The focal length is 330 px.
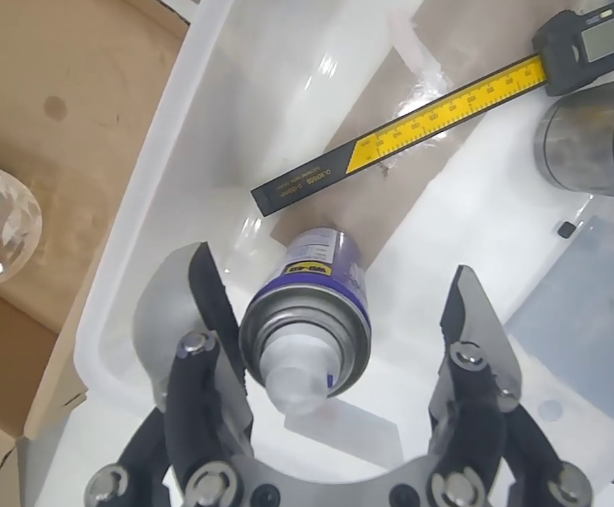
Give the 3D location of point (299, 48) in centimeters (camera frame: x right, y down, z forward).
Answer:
(-0.4, -10.5, 17.1)

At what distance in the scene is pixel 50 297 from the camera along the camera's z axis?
0.222 metres

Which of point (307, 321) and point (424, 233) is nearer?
point (307, 321)

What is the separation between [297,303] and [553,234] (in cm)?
16.7

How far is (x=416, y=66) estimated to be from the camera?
0.167m

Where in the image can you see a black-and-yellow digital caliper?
[454, 107]

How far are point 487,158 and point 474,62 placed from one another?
0.162 feet

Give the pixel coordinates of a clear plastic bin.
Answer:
(155,175)

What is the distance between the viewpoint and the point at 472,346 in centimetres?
9.0

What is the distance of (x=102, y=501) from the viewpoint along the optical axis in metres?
0.068

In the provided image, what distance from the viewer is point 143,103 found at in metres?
0.186

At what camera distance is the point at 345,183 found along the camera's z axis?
185mm

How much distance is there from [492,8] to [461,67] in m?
0.031

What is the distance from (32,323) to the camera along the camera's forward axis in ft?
0.733

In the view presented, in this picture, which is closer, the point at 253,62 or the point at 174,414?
the point at 174,414

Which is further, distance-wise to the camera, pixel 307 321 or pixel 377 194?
pixel 377 194

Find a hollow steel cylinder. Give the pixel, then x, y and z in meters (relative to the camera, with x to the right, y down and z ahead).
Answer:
(592, 141), at (0.116, -0.046, 0.123)

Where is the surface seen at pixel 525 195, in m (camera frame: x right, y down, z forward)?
(0.123, -0.033, 0.176)

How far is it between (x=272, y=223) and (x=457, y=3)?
14.8 centimetres

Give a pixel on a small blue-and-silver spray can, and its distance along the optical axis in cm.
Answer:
(315, 313), 10.3 cm

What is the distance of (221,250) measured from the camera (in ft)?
0.664
